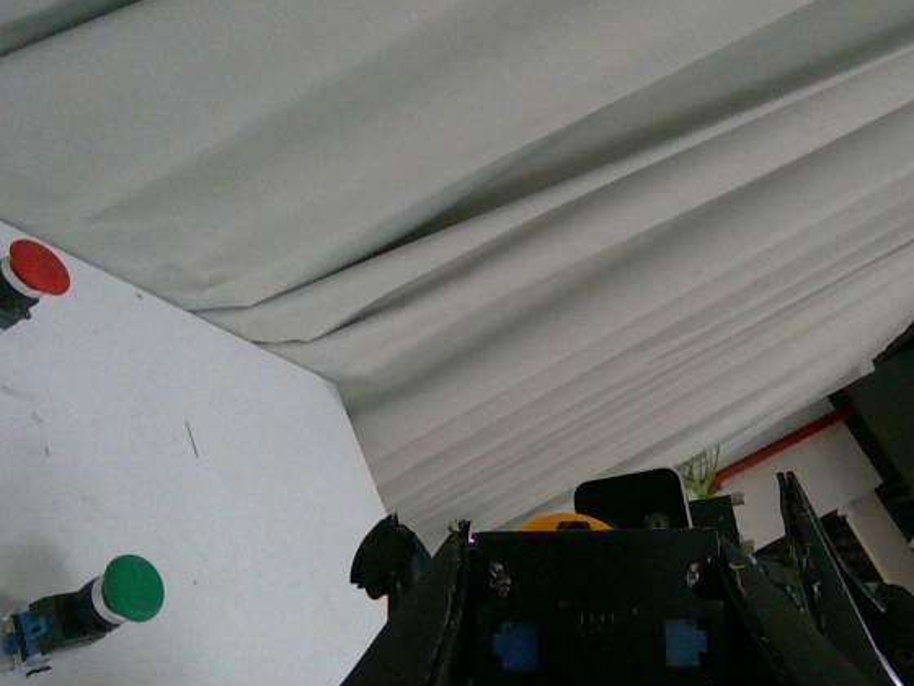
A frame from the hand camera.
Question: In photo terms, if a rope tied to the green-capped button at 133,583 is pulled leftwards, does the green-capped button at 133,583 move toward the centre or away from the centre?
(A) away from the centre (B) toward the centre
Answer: A

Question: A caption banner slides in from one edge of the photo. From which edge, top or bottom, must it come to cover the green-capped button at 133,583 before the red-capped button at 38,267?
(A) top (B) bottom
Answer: B

